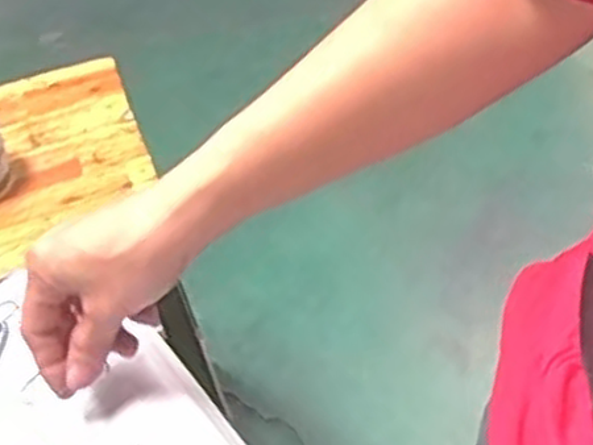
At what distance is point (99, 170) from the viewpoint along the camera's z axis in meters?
0.916

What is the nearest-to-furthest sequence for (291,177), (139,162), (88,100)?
(291,177), (139,162), (88,100)

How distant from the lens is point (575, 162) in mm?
1767

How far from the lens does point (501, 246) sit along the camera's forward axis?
1.729 m

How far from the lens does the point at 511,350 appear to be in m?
0.386

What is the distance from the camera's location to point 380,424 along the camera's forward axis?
56.79 inches

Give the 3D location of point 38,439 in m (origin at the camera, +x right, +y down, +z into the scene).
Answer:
(-0.134, 0.113, 0.484)

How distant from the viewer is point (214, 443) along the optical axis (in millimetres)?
479

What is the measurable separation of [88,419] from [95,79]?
614 mm

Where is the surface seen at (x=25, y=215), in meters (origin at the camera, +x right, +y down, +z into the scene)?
(-0.260, -0.008, 0.875)

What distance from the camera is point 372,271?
169.7 centimetres

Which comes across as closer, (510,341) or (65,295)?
(510,341)

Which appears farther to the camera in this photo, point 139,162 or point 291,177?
point 139,162

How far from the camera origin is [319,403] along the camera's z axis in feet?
4.962

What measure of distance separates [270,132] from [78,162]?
22.24 inches

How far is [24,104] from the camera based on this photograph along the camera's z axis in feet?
3.349

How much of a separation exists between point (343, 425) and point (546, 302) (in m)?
1.116

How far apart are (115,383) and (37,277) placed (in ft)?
0.278

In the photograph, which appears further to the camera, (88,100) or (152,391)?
(88,100)

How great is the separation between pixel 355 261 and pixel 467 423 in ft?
1.398

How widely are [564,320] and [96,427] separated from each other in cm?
26.2

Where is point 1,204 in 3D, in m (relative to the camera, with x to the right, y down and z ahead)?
(-0.288, -0.019, 0.892)

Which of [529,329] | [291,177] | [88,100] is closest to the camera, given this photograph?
[529,329]
